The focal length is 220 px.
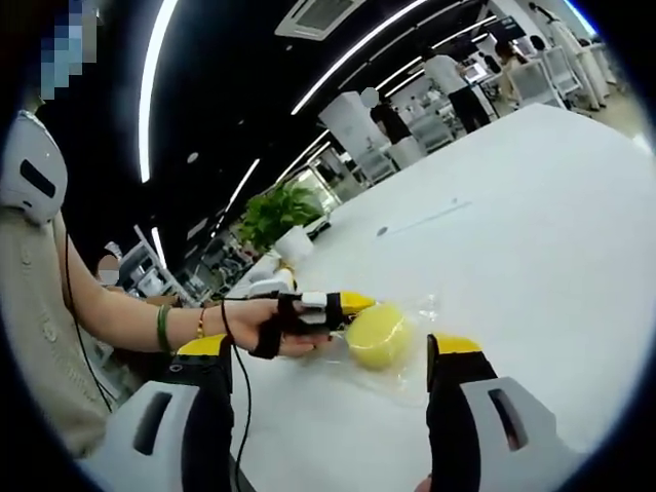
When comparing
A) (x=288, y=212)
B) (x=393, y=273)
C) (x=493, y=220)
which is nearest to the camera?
(x=493, y=220)

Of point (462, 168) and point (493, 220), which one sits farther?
point (462, 168)

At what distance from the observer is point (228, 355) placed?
0.299ft

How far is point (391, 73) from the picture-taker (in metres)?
4.324

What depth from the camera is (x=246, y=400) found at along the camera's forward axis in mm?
318

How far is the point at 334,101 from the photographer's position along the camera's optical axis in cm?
466.7

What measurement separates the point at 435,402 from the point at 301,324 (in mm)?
237

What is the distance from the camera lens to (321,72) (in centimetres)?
308.4

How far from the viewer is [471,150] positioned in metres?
0.554

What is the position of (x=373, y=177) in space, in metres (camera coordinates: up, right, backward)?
(1.206, 0.791, -3.611)

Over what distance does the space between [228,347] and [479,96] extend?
12.803 feet

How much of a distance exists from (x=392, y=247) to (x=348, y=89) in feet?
19.991

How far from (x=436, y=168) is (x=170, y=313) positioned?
0.822 metres

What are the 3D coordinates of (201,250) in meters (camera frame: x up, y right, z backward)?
(-0.127, -3.598, -5.435)

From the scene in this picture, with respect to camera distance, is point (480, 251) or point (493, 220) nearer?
point (480, 251)

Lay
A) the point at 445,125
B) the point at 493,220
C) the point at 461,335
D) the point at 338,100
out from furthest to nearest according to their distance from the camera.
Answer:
1. the point at 338,100
2. the point at 445,125
3. the point at 493,220
4. the point at 461,335

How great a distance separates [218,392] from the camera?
6.1cm

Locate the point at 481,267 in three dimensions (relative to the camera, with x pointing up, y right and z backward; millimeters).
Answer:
(-29, 198, -227)

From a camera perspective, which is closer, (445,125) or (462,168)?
(462,168)

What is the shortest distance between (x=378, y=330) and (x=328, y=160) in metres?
5.641

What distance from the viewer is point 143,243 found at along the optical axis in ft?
5.600

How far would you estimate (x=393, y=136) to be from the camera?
89.08 inches

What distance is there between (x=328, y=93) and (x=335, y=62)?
1.684 m
